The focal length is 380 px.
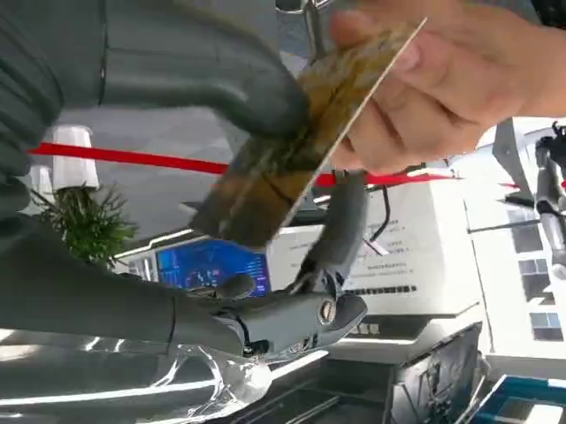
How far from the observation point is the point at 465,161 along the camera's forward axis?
6276 mm

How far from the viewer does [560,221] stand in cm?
174.5

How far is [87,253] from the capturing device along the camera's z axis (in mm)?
2729

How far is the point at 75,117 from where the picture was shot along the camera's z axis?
2651 mm

